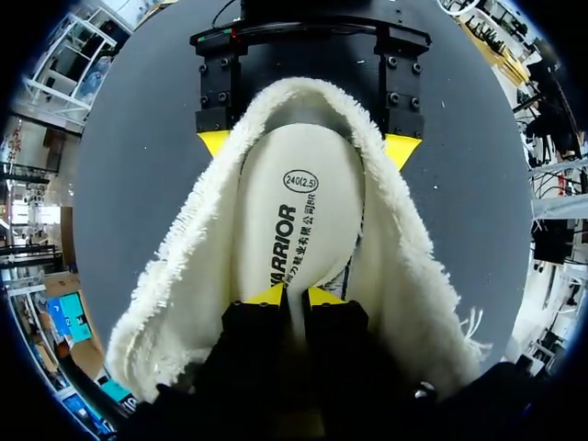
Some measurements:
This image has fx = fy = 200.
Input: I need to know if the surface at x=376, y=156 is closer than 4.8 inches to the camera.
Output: yes
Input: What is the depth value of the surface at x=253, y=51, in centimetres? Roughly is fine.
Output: The camera is 12 centimetres from the surface at x=253, y=51.
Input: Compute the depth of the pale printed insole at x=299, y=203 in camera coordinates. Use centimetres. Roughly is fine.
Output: Roughly 10 centimetres.
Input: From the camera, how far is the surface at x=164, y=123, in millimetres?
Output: It's about 135 millimetres away.
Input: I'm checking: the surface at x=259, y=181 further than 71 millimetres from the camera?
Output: yes
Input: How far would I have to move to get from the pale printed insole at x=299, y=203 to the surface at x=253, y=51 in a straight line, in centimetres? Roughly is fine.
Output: 15 centimetres or so.
